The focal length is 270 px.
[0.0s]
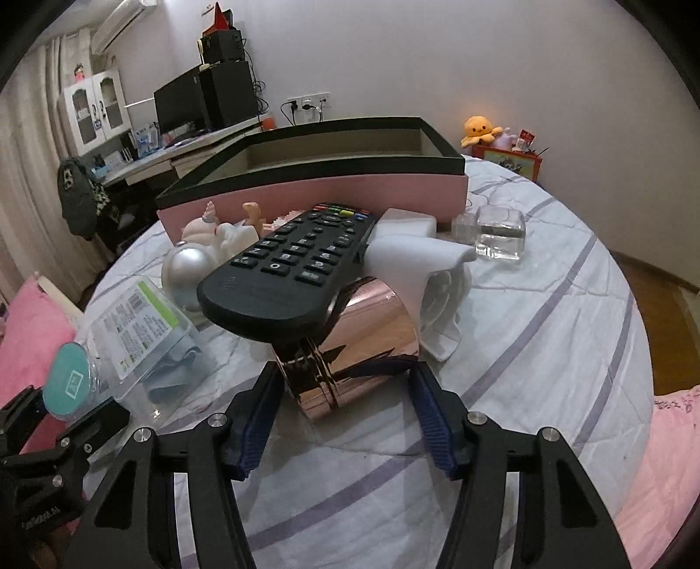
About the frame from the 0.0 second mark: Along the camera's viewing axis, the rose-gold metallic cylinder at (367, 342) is 9.5 cm out.
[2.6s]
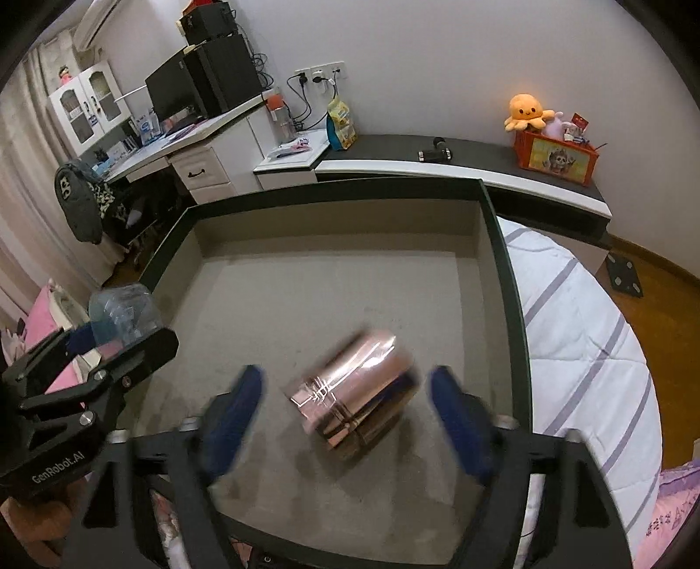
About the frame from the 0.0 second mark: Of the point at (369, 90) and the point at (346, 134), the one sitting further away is the point at (369, 90).
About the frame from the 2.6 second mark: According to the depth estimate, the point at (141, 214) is 130.2 cm from the camera.
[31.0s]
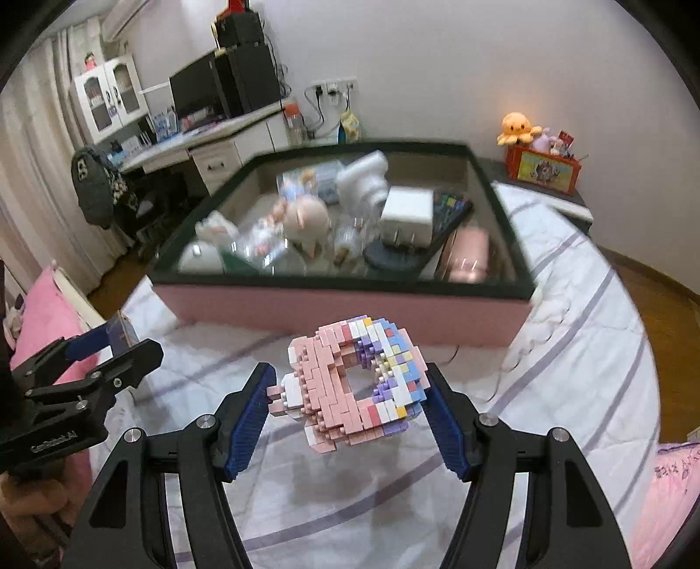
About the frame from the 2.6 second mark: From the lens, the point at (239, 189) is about 101.4 cm away.
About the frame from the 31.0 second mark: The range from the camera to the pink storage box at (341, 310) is 15.9 cm.
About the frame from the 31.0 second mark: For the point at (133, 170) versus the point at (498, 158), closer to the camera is the point at (498, 158).
